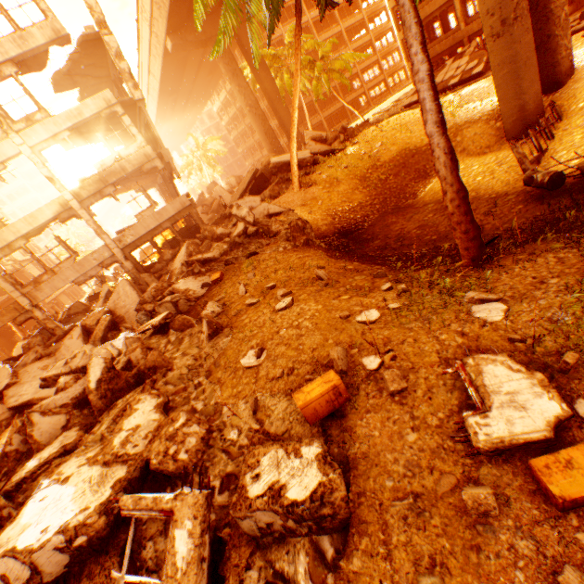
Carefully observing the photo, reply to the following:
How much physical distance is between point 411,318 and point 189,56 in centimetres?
4045

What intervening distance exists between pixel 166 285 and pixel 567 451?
12903mm

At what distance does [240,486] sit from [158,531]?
1.63 metres

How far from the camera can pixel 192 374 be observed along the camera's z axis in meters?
6.47

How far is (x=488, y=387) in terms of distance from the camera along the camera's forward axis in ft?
11.4

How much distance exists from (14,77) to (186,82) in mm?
31055

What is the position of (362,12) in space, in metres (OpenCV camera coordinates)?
(11.15, -43.85, 46.31)

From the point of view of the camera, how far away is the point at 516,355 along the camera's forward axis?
3778mm

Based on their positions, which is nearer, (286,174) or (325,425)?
(325,425)

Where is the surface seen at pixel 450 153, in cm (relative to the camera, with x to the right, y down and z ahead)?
(310, -272, 579)

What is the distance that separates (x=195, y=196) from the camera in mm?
72272

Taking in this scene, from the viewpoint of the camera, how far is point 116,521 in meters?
4.29

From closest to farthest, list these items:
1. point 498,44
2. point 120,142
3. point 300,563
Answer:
1. point 300,563
2. point 498,44
3. point 120,142

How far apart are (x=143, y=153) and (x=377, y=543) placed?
19.3 m

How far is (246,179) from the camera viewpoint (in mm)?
20230

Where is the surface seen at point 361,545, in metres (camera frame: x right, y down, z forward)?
(0.73, 2.68, 3.14)

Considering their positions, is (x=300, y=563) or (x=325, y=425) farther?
(x=325, y=425)

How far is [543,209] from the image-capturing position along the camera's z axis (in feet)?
26.9

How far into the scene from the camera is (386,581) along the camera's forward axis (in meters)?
2.85

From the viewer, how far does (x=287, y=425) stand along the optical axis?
4488 millimetres

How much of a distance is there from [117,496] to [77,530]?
0.53 m

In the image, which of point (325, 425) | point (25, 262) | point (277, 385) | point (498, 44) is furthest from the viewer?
point (25, 262)

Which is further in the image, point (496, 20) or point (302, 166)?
point (302, 166)
